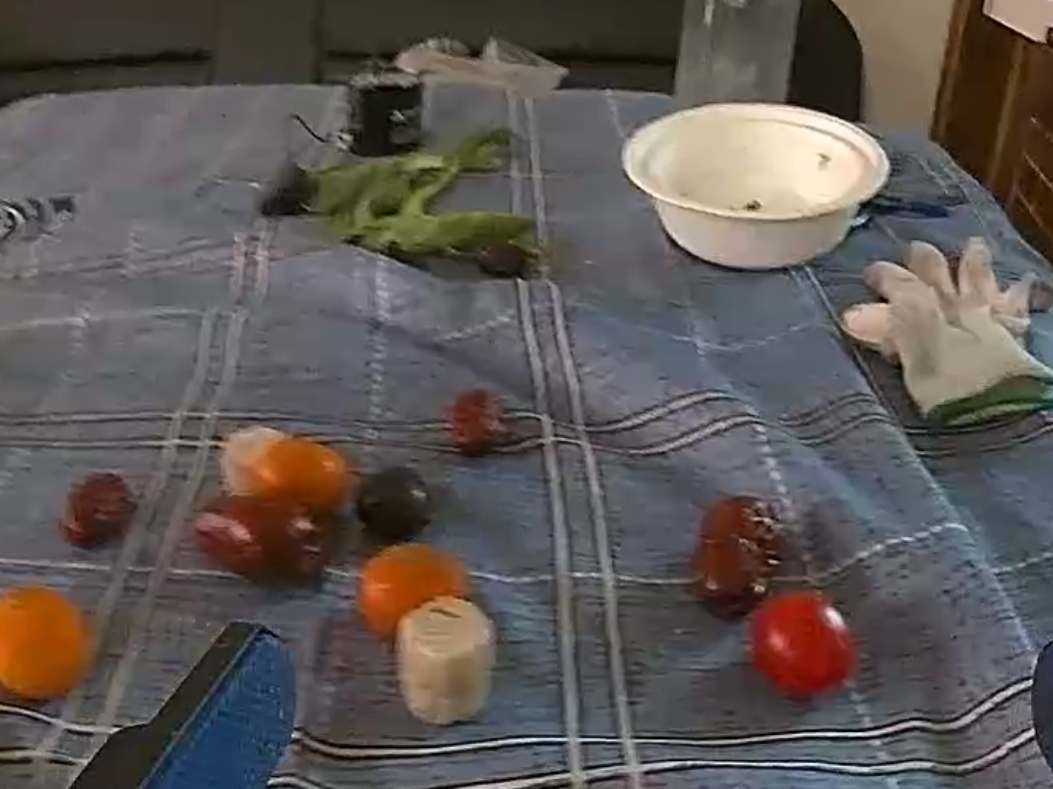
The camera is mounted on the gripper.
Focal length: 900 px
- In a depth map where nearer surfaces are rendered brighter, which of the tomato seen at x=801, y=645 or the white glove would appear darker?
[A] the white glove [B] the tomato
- [A]
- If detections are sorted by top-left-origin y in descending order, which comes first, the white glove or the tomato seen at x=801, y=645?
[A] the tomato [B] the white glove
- [A]
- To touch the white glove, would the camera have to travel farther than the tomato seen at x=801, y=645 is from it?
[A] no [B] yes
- [B]
